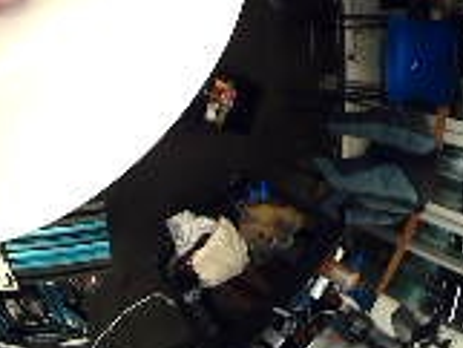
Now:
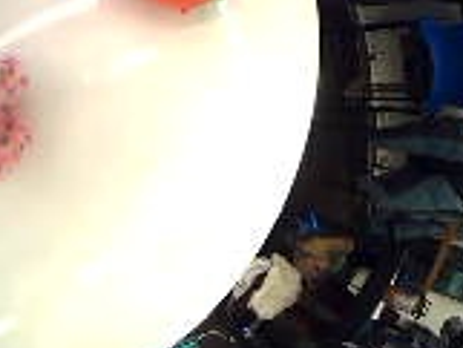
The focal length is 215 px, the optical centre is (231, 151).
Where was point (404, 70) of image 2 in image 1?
[379, 70]
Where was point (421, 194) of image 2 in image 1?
[373, 178]
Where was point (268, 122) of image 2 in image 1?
[187, 22]
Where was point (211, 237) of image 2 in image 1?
[123, 97]
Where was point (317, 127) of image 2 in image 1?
[284, 109]
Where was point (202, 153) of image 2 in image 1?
[128, 28]
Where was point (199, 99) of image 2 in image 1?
out of view
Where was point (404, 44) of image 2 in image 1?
[382, 46]
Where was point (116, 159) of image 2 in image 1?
[70, 16]
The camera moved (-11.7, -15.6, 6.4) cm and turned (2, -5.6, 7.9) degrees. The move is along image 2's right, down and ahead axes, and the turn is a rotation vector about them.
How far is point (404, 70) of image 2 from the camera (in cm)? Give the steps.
Same point in image 1: (379, 70)
Lens distortion: too large to triangulate
Estimated depth ~ 170.4 cm
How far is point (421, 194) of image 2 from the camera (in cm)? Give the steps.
Same point in image 1: (373, 178)
Lens distortion: too large to triangulate
Estimated depth ~ 83.8 cm
